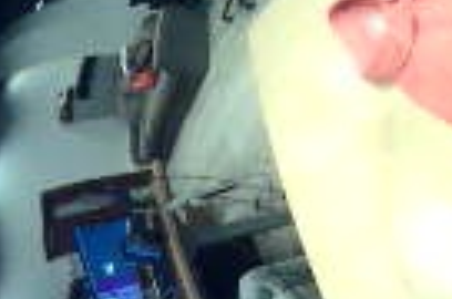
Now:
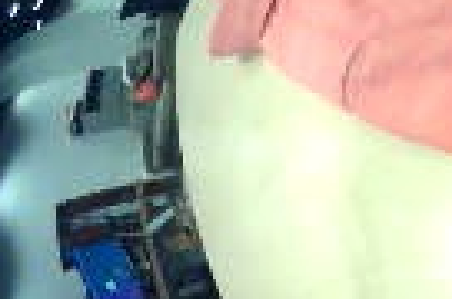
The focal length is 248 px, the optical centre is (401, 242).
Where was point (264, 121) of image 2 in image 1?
[395, 118]
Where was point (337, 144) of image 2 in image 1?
[443, 134]
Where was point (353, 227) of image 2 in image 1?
[448, 165]
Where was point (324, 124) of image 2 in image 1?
[437, 126]
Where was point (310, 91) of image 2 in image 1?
[430, 111]
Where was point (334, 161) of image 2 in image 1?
[441, 140]
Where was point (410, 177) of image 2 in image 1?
out of view
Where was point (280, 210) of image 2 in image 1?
[402, 161]
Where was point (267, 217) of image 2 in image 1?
[389, 165]
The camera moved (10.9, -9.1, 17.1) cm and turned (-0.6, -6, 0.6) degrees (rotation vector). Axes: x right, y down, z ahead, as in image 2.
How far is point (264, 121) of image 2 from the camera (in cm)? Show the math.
Match in image 1: (395, 118)
Lens distortion: too large to triangulate
Depth ≈ 13.5 cm
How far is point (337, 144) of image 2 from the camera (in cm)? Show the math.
Match in image 1: (443, 134)
Lens distortion: too large to triangulate
Depth ≈ 10.7 cm
